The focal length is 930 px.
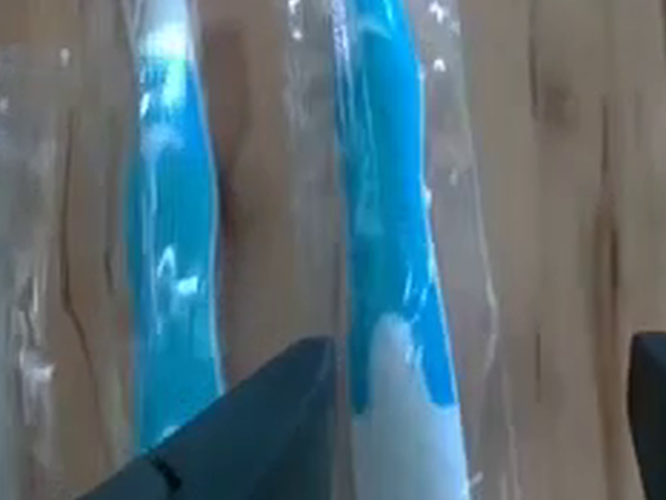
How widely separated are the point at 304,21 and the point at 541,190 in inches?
1.54

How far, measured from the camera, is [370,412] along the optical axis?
11.5cm

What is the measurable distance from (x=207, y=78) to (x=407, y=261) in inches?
1.50

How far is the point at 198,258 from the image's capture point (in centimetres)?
12.1

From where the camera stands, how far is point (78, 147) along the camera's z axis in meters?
0.129

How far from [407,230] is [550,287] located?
2.0 cm

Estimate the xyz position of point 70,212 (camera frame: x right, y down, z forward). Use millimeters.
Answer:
(-35, -5, 127)

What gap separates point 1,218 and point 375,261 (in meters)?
0.052

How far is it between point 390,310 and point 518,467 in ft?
0.085

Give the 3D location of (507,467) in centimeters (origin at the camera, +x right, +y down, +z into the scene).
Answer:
(2.2, 2.7, 11.6)

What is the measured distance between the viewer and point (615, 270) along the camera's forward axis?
11.6 centimetres

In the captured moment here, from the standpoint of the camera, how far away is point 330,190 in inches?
4.82

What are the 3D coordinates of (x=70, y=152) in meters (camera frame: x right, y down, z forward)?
(-0.035, -0.013, 0.129)

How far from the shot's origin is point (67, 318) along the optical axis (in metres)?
0.125

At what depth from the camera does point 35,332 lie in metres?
0.125

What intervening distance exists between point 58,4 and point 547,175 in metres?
0.072

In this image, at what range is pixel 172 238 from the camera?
0.121 metres

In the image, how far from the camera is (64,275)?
0.126 meters
